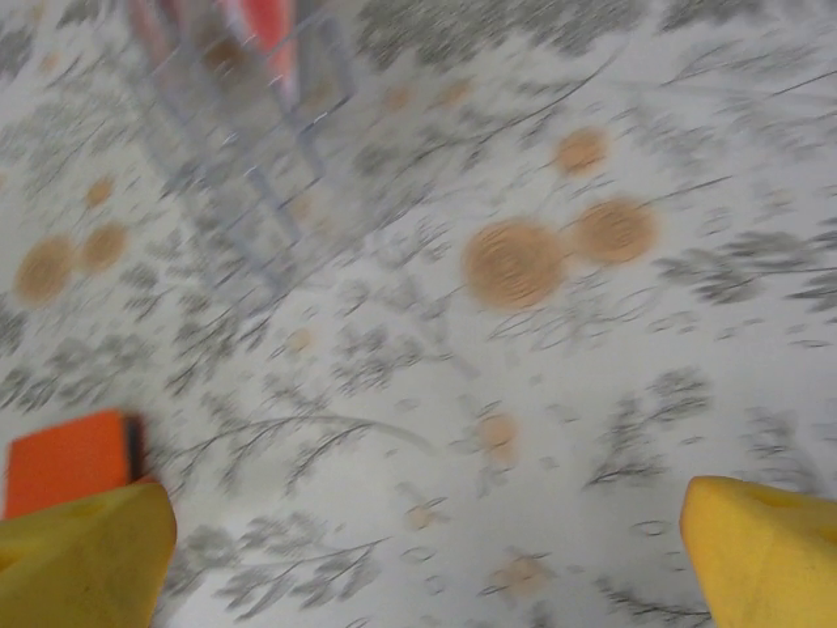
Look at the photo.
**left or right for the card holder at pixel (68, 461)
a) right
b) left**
b)

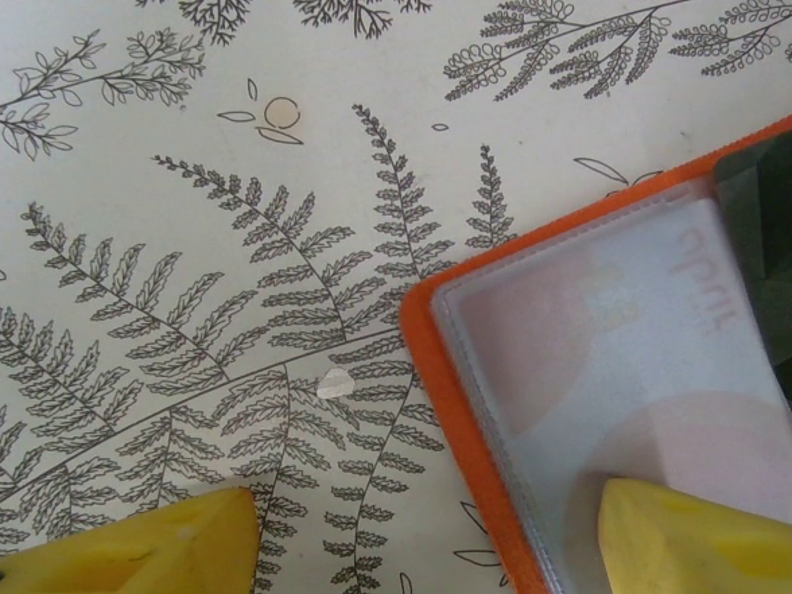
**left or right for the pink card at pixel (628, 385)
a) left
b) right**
b)

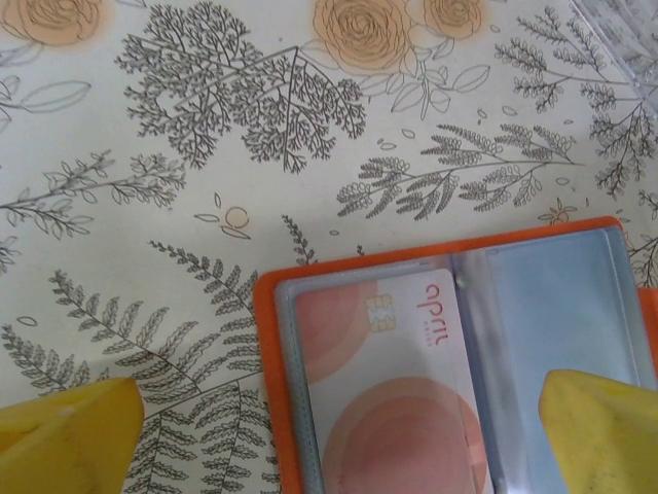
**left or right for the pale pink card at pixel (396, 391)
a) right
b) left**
a)

